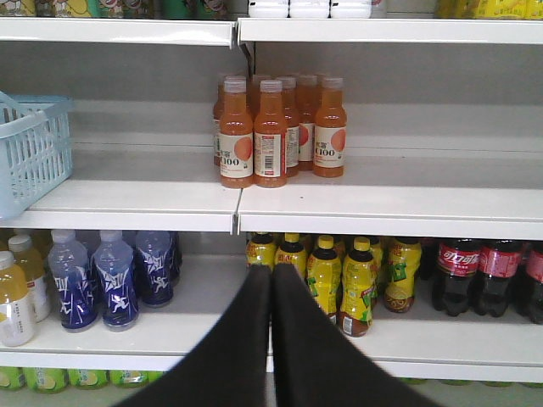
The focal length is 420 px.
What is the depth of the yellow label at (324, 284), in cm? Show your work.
Real size ~ 5.8 cm
Opposite edges: (308, 282), (338, 286)
Size in pixels = sqrt((338 - 308)**2 + (286 - 282)**2) = 30 px
Depth = focal length * real size / size in pixels = 420 * 5.8 / 30 = 81.2 cm
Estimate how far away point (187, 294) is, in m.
0.983
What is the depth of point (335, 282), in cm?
82.4
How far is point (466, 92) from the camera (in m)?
0.955
